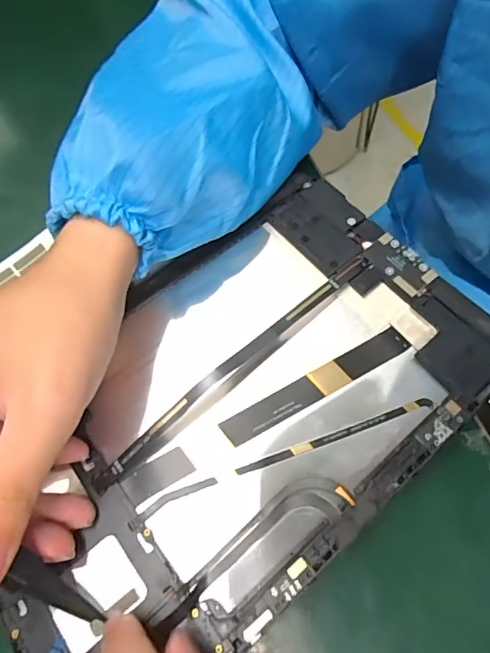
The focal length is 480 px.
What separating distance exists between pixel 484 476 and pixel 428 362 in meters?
0.055

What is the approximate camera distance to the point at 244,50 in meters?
0.244

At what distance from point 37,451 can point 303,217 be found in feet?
0.559

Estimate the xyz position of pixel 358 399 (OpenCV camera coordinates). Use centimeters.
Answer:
(5.4, 3.2, 21.9)

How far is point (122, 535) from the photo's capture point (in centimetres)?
20.3

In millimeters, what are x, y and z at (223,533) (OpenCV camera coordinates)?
(-7, 82, 200)

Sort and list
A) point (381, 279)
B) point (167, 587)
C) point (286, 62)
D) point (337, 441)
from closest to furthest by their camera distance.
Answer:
point (167, 587), point (337, 441), point (381, 279), point (286, 62)

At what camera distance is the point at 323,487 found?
203 millimetres

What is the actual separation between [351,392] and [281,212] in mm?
106

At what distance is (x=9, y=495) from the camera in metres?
0.164

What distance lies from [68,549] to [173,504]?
4.1cm

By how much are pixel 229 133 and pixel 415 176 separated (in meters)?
0.300

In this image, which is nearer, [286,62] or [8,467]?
[8,467]

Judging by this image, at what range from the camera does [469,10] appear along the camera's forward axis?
20.9 cm

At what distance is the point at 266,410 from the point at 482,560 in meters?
0.109

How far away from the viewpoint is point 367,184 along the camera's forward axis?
1159mm

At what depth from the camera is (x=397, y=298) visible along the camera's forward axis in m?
0.237

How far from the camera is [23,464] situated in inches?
6.58

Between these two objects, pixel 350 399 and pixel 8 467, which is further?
pixel 350 399

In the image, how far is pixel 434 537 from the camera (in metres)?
0.207

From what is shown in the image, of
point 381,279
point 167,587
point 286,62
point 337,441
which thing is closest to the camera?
point 167,587

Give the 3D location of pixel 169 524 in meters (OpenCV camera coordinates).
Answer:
(-0.029, 0.079, 0.203)
